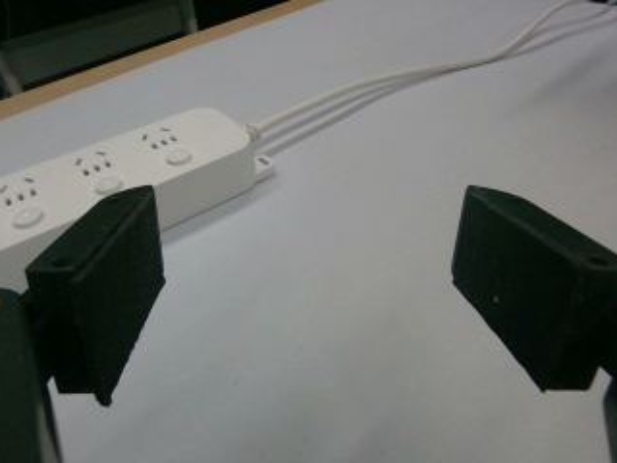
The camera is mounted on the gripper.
lens-to-spot at (x=228, y=326) distance - 7.4 in
the spot at (x=521, y=107) z-depth - 13.1 in
the spot at (x=230, y=344) ↔ the spot at (x=471, y=352) distance - 4.0 in
camera-to-spot at (x=230, y=344) distance - 7.1 in
the spot at (x=471, y=352) vs the spot at (x=589, y=120) closest - the spot at (x=471, y=352)
the spot at (x=261, y=126) camera distance - 11.1 in
